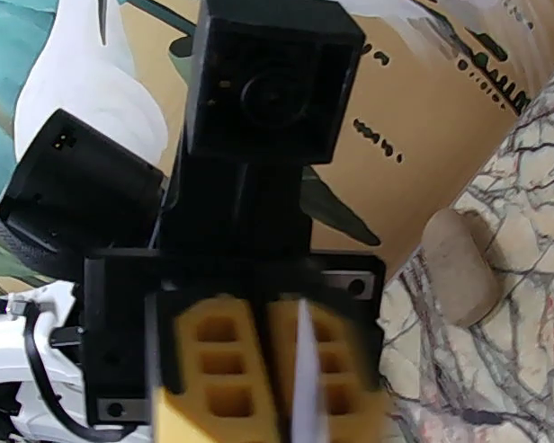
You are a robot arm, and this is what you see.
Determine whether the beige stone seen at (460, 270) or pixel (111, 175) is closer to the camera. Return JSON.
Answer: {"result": "pixel (111, 175)"}
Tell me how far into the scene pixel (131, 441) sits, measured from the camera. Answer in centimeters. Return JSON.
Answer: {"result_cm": 45.3}
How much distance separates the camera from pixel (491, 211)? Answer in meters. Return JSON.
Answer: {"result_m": 0.623}
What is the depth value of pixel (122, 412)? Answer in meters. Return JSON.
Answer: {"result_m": 0.194}
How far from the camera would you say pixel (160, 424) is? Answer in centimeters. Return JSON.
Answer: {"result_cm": 12.8}
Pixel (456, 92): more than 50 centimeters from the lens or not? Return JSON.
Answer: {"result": true}
